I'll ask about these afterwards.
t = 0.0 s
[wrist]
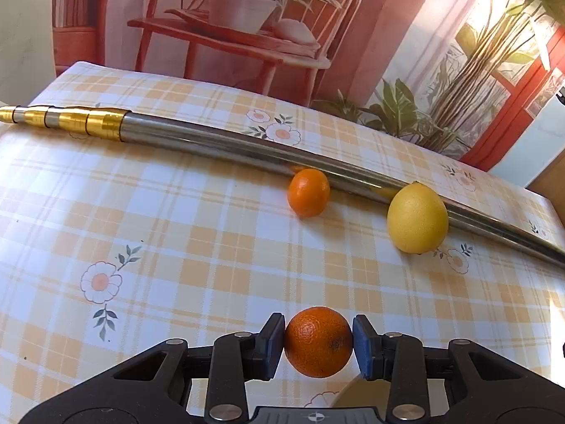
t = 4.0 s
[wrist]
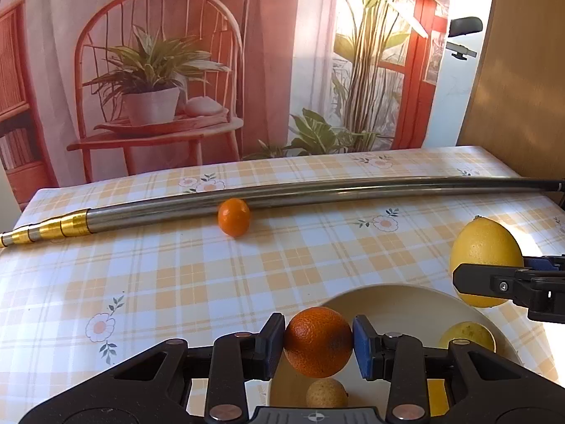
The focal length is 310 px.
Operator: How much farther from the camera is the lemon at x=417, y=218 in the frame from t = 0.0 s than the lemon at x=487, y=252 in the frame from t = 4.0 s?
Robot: 69 mm.
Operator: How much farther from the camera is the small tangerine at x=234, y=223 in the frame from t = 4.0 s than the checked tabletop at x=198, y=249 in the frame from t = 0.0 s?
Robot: 93 mm.
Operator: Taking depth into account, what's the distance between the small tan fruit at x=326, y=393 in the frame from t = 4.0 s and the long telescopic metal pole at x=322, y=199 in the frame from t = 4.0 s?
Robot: Approx. 239 mm.
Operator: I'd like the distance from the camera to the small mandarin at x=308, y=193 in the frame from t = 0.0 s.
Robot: Approx. 242 mm.
